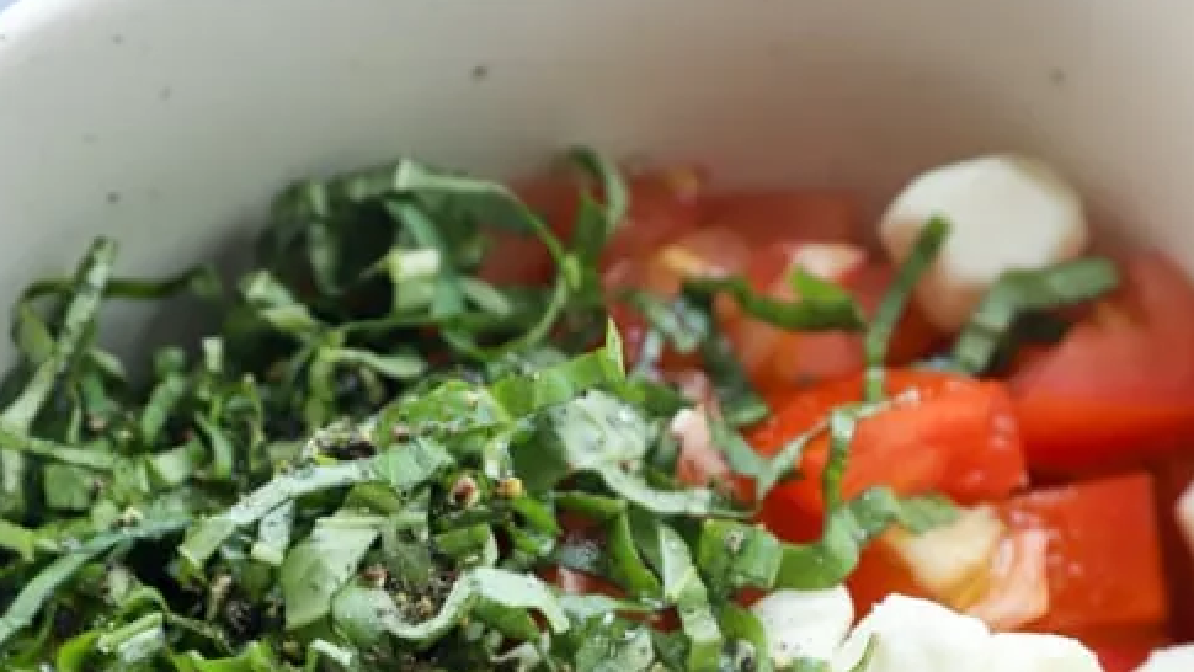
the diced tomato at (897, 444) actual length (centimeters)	2.2
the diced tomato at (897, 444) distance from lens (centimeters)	32.9
